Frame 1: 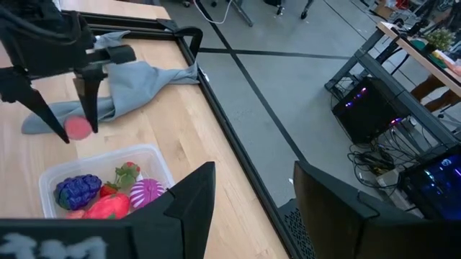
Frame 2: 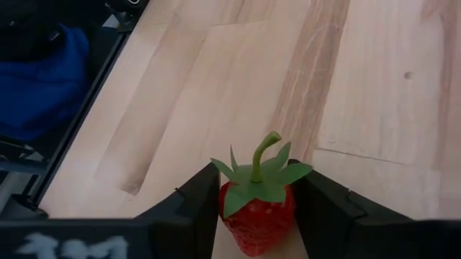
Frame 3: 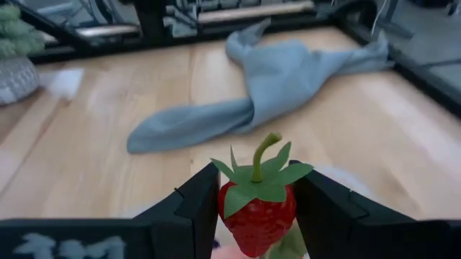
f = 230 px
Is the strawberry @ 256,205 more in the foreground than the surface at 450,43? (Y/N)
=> Y
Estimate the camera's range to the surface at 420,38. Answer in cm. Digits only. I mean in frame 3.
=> 225
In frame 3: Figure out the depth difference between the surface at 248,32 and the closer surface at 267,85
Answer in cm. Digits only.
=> 16
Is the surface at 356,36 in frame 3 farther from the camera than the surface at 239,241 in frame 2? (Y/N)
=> Y
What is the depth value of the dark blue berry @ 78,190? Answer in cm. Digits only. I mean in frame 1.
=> 33
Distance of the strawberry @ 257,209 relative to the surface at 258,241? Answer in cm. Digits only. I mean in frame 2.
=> 2
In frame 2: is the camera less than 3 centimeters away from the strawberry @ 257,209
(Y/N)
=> N
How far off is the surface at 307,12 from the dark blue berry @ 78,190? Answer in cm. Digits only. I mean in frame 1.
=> 455
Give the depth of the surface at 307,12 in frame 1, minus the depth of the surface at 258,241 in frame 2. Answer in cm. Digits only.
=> 395
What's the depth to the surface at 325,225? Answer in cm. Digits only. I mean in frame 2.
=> 7
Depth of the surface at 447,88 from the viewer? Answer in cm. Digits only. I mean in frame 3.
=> 28
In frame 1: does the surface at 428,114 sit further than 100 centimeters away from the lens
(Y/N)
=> Y
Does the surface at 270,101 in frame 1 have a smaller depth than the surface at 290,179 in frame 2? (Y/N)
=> N
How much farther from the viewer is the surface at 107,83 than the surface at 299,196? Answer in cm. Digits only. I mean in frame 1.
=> 42
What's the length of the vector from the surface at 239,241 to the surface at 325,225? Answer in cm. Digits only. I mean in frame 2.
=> 4
